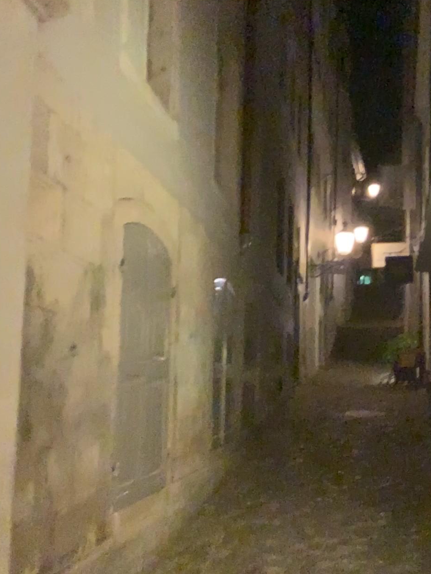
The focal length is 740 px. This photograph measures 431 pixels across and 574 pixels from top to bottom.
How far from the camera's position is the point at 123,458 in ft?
15.1

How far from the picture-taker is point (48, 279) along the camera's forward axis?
335cm

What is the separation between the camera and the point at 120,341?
4.46 meters

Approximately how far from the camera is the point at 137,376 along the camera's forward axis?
4863mm

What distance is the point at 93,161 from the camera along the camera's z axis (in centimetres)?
403

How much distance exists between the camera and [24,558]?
3.12 metres

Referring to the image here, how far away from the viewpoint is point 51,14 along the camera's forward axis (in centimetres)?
315

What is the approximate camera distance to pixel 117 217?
14.5 feet
